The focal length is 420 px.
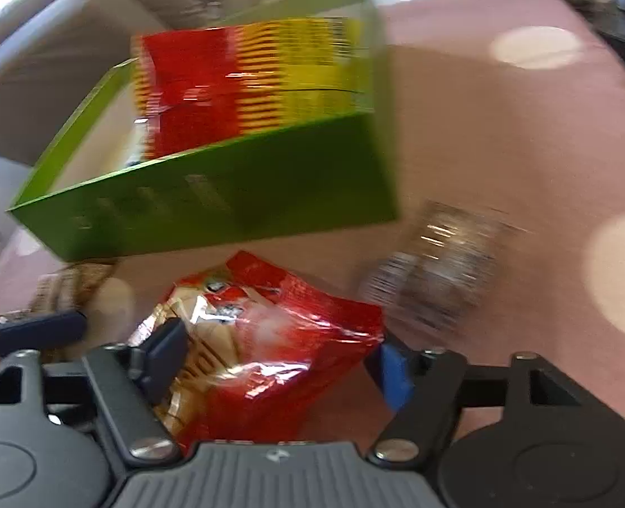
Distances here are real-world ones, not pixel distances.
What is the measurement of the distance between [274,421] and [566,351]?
11.6 centimetres

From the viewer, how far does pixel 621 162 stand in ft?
0.573

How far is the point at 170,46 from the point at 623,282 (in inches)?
9.95

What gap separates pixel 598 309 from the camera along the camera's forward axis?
0.475ft

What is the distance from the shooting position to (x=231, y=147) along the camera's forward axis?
18.4cm

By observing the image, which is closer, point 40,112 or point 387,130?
point 387,130

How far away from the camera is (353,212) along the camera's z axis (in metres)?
0.210

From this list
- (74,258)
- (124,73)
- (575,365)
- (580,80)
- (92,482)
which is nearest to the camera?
(92,482)

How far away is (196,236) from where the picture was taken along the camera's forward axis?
245 millimetres

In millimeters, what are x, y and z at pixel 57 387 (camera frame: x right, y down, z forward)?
(-56, 31, 76)

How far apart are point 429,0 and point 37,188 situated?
403 millimetres

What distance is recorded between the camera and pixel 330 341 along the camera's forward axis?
12.3cm

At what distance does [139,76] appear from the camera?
204 millimetres

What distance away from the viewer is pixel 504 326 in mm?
160

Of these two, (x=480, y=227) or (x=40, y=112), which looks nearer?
(x=480, y=227)

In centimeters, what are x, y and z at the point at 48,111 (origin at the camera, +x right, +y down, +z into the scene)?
(-47.5, -25.5, 61.1)

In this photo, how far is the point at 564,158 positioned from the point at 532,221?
48mm

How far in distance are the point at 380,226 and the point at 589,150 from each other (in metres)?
0.128

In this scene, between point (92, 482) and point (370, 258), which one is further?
point (370, 258)

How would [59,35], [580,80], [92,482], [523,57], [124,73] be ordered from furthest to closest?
[59,35], [124,73], [523,57], [580,80], [92,482]

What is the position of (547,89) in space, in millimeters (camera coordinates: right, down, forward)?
(156, -103, 224)

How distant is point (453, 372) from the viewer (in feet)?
0.283

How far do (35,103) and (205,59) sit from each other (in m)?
0.604
